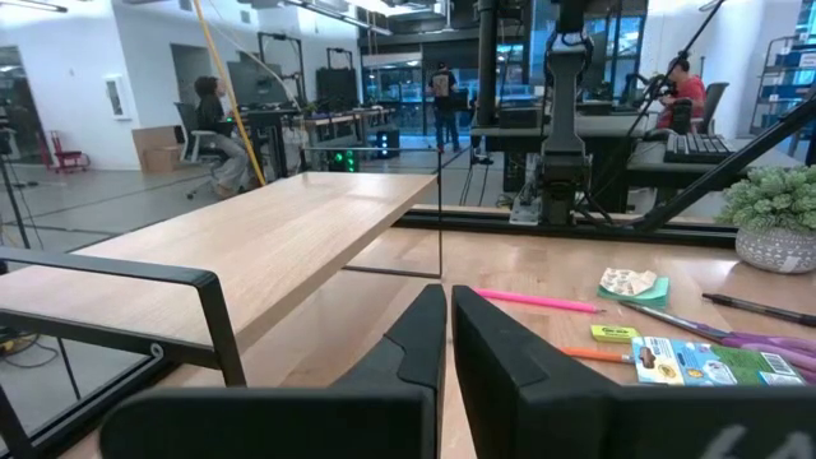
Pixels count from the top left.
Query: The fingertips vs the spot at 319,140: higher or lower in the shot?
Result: lower
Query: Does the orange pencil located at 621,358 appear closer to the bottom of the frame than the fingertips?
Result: yes
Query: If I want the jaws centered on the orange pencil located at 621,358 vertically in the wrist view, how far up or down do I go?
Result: 0.188 metres down
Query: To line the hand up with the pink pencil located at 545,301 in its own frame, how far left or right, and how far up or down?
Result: 0.150 metres to the right, then 0.192 metres down
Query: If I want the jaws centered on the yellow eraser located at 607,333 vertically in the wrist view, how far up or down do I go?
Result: 0.187 metres down
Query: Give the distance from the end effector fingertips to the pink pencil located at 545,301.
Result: approximately 0.422 metres
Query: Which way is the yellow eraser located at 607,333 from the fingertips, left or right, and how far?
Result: 0.192 metres to the right
